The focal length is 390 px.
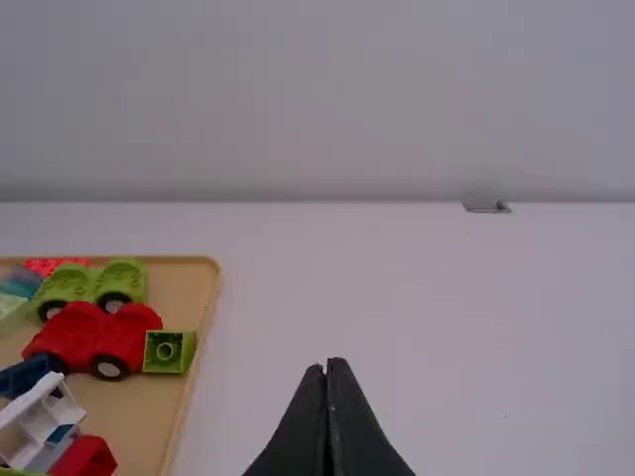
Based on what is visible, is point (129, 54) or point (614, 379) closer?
point (614, 379)

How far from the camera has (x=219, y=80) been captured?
0.498 meters

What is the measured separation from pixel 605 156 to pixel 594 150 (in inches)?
0.88

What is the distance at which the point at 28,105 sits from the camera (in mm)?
503

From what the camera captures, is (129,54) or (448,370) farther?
(129,54)

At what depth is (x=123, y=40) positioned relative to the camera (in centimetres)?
46.7

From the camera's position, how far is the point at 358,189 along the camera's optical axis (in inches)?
23.20

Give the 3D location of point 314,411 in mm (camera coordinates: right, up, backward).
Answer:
(-2, -30, -68)

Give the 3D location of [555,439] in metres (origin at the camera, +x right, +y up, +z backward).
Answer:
(0.163, -0.141, -0.273)

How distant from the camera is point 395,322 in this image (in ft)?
1.205

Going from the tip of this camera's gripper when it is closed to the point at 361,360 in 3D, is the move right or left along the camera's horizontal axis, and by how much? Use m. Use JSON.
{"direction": "right", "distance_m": 0.030}

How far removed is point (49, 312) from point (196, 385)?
6.09 inches

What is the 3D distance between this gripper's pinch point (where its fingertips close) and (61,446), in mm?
235

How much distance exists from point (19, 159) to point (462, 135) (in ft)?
2.063

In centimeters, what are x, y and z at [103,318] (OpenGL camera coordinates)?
(-18.7, -6.5, -32.2)

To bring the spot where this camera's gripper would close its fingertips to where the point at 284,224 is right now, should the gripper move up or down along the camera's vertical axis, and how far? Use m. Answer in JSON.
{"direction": "up", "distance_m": 0.057}

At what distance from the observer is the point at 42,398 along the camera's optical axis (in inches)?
9.94

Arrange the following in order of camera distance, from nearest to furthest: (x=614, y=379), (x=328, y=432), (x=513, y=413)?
(x=328, y=432) → (x=513, y=413) → (x=614, y=379)

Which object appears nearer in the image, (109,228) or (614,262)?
(614,262)

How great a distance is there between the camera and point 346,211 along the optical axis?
0.547 m

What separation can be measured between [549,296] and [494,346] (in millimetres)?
107

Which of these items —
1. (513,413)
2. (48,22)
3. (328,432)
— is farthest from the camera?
(48,22)

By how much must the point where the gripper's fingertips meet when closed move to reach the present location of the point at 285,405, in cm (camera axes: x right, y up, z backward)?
(-3.1, -9.0, -19.8)

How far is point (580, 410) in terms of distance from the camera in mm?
293

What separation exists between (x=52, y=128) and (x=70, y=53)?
0.357 feet

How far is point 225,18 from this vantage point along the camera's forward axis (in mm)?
459

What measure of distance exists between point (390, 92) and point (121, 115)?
361 millimetres
